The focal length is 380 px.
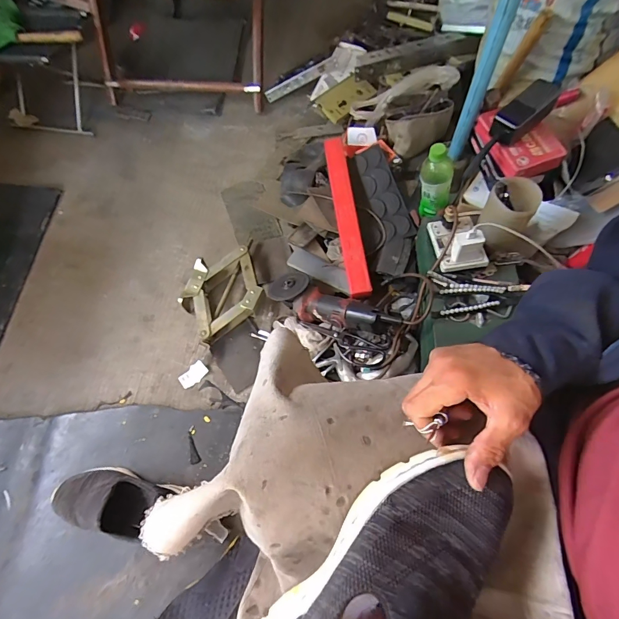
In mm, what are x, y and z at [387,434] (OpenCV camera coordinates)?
(70, 113, 339)

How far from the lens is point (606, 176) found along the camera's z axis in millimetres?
600

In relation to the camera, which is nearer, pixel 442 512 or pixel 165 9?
pixel 442 512

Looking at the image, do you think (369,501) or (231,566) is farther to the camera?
(231,566)

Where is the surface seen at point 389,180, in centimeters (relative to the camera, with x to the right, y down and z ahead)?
(17.7, -28.5, 82.9)

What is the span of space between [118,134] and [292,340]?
34.34 inches

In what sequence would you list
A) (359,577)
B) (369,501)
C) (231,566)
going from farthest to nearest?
(231,566) → (369,501) → (359,577)

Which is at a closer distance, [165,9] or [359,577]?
[359,577]

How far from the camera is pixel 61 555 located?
647 millimetres

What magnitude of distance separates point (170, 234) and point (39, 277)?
1.000 feet

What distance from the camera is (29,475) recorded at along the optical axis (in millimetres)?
707

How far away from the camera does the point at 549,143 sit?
622mm

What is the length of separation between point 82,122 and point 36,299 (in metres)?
0.516

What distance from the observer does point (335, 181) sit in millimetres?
840

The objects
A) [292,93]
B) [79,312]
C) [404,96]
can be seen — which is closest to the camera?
[404,96]

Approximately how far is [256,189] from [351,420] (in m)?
0.764

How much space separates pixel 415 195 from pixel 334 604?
2.500 ft

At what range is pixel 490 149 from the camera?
660 mm

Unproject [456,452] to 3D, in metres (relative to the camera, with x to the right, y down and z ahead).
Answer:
(0.123, 0.120, 0.314)

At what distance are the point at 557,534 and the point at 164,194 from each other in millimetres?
1021

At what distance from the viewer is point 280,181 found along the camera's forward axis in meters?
0.950

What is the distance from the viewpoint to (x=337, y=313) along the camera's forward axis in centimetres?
73.2

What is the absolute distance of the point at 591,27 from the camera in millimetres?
580
